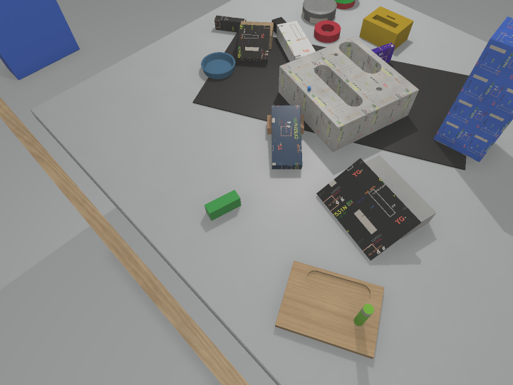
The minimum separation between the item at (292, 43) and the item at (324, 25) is 3.9 cm.
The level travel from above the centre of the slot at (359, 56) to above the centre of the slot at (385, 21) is 17.9 cm.
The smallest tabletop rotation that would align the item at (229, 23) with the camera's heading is 74 degrees.
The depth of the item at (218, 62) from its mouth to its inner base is 1.4 cm.
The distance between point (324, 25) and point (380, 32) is 13.7 cm.
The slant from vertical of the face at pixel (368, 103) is 90 degrees.
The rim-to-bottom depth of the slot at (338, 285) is 0.4 cm.
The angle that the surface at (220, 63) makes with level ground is 1 degree.
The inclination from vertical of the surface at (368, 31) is 0 degrees.
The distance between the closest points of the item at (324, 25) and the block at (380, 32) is 4.8 cm.
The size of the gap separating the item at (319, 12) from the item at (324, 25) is 0.8 cm.
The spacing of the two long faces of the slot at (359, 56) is 4.2 cm.
